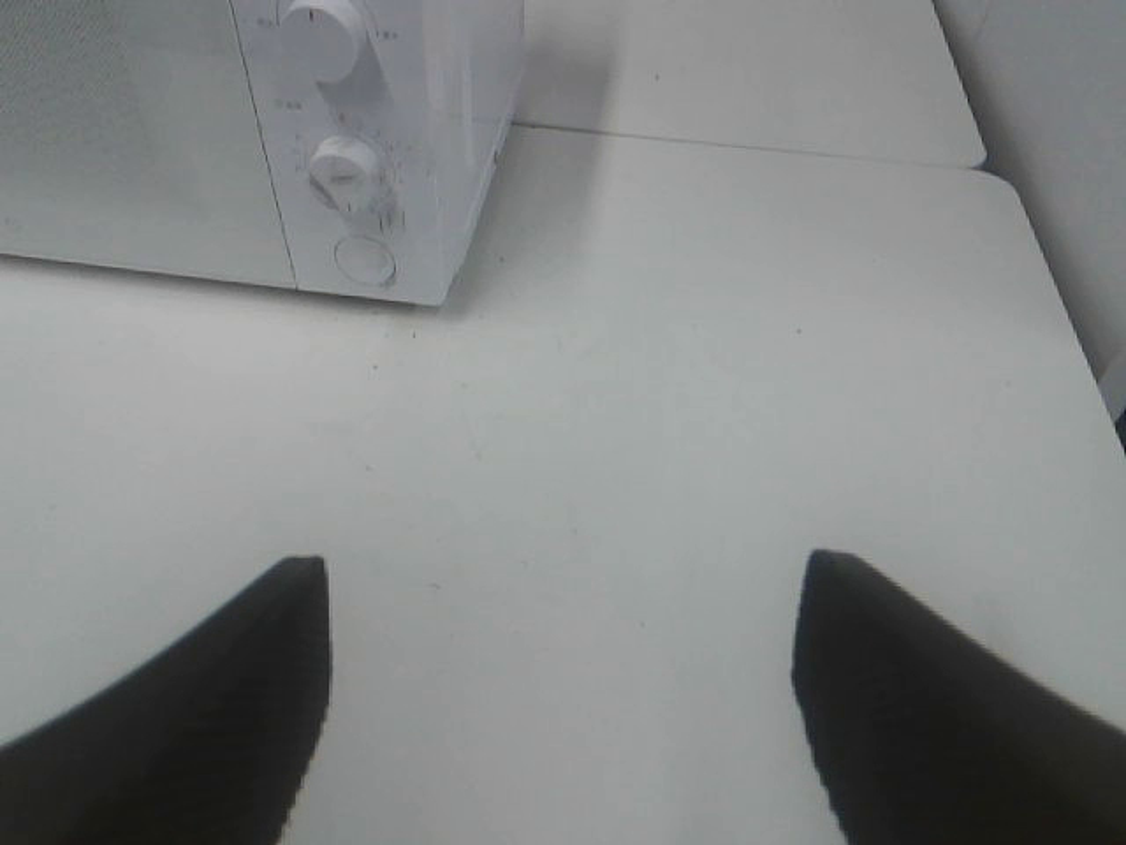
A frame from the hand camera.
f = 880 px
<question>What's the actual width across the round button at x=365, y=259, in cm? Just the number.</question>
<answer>3.6</answer>
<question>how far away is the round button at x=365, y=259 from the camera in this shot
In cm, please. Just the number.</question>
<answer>52.0</answer>
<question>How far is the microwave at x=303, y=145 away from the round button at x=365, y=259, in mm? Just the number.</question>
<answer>77</answer>
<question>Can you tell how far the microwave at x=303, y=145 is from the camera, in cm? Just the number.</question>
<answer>46.9</answer>
